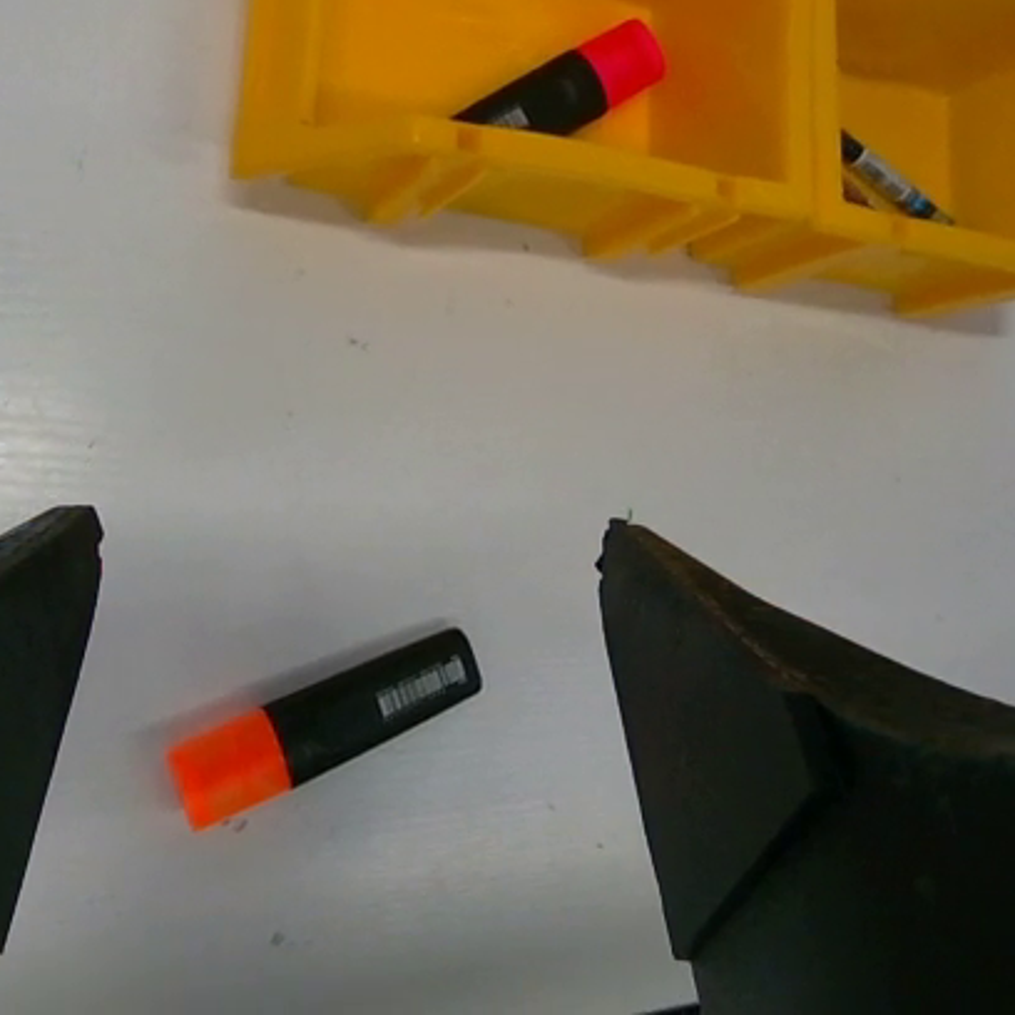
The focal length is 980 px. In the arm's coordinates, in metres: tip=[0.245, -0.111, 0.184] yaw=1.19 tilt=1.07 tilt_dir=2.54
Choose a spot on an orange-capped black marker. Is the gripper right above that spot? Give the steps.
Orange-capped black marker: pixel (322, 725)
Spot straight below the gripper: (160, 553)
Gap right in the image: about 0.050 m
Gap up in the image: about -0.052 m
Image right, in the arm's axes = (cos(yaw), sin(yaw)) = (cos(1.19), sin(1.19)) = (0.372, 0.928)
Image up, in the arm's axes = (-sin(yaw), cos(yaw)) = (-0.928, 0.372)
Move = gap right * image right + gap up * image up = 0.050 * (0.372, 0.928) + (-0.052) * (-0.928, 0.372) = (0.067, 0.027) m
Goal = tip + move = (0.245, -0.111) + (0.067, 0.027) = (0.312, -0.084) m
Distance to move = sqrt(0.067^2 + 0.027^2) = 0.072 m
Lined up (within 0.02 m)? 0.072 >= 0.02, so no
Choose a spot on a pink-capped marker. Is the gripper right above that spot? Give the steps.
Pink-capped marker: pixel (563, 78)
Spot straight below the gripper: (160, 553)
Gap right in the image: about 0.131 m
Gap up in the image: about 0.173 m
Image right, in the arm's axes = (cos(yaw), sin(yaw)) = (cos(1.19), sin(1.19)) = (0.372, 0.928)
Image up, in the arm's axes = (-sin(yaw), cos(yaw)) = (-0.928, 0.372)
Move = gap right * image right + gap up * image up = 0.131 * (0.372, 0.928) + 0.173 * (-0.928, 0.372) = (-0.112, 0.186) m
Goal = tip + move = (0.245, -0.111) + (-0.112, 0.186) = (0.133, 0.075) m
Distance to move = sqrt((-0.112)^2 + 0.186^2) = 0.217 m
Lined up (within 0.02 m)? 0.217 >= 0.02, so no
